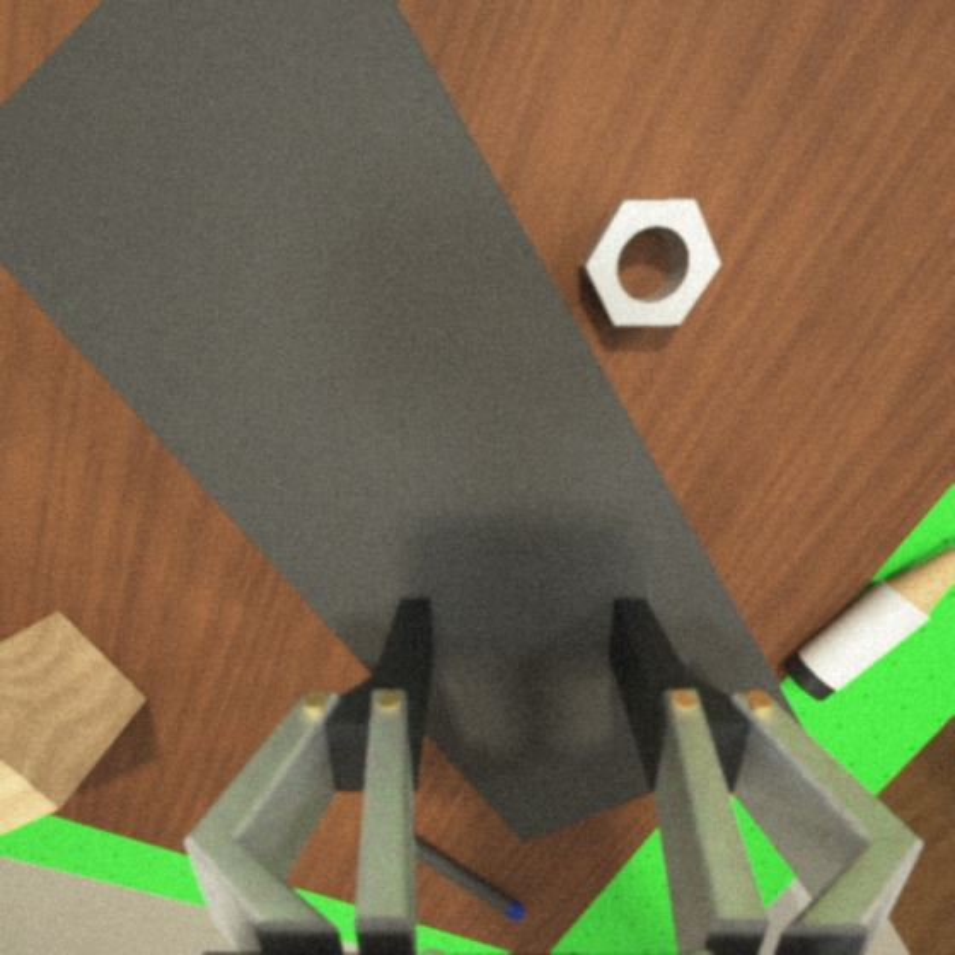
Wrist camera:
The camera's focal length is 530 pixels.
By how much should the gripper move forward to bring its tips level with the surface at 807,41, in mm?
60

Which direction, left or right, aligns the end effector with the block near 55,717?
left

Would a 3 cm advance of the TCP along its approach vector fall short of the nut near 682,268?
Yes

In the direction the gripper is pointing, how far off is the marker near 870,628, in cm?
3.9

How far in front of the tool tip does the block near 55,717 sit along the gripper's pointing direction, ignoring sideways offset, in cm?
2.9

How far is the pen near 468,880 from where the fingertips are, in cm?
20.4

